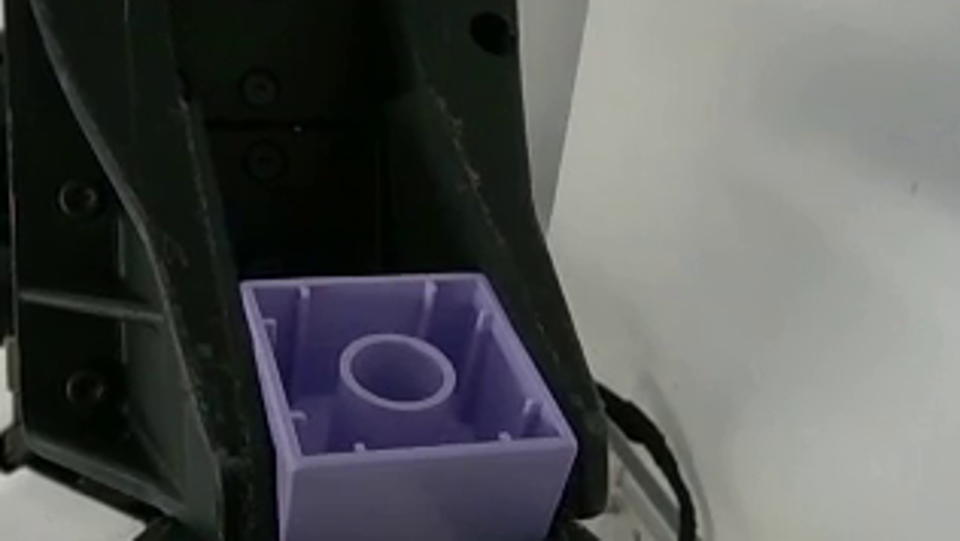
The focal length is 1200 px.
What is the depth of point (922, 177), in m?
0.431
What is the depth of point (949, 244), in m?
0.418
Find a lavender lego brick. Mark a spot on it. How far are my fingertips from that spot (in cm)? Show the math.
Where the fingertips would meet: pixel (364, 539), depth ≈ 14.9 cm
Lavender lego brick: pixel (420, 439), depth ≈ 13.1 cm
Ahead = object depth − fingertip depth = 13.1 − 14.9 = -1.8 cm
Right of the fingertips ≈ 0.7 cm
Down from the fingertips ≈ -1.3 cm
Straight-line distance = √(ahead² + right² + down²) = √((-1.8)² + 0.7² + (-1.3)²) = 2.3 cm
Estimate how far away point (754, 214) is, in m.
0.536
